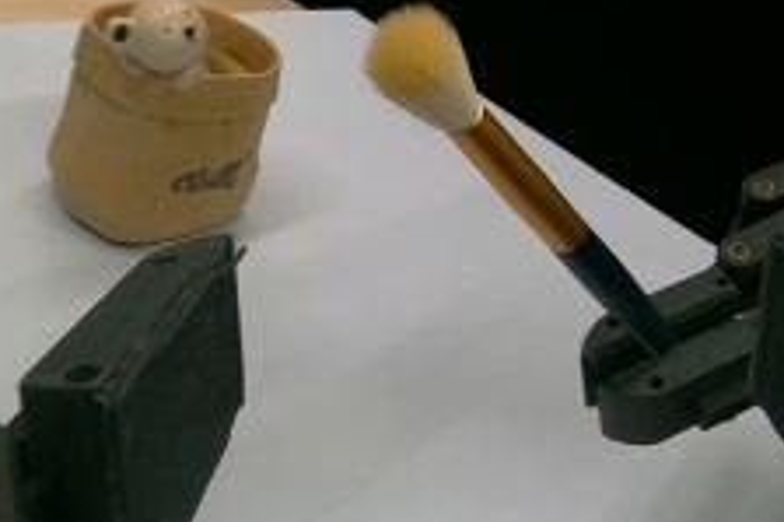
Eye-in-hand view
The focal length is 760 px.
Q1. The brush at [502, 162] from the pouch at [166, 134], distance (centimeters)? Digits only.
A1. 19.9

